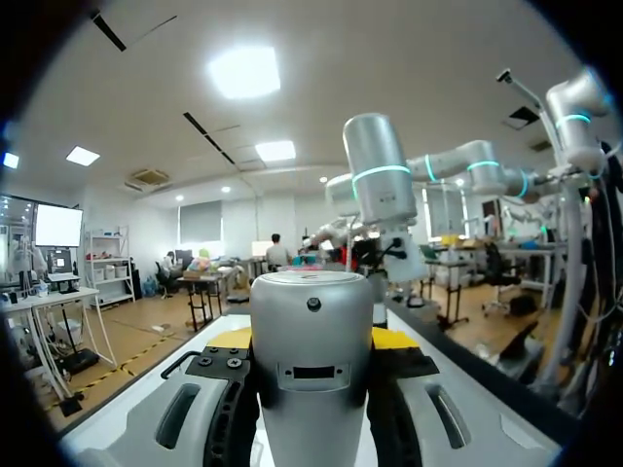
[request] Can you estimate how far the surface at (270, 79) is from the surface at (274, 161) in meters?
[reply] 2.18 m
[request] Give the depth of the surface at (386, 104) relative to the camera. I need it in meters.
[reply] 2.04 m
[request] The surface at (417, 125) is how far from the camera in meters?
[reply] 2.43 m
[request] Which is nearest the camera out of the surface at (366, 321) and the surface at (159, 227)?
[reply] the surface at (366, 321)
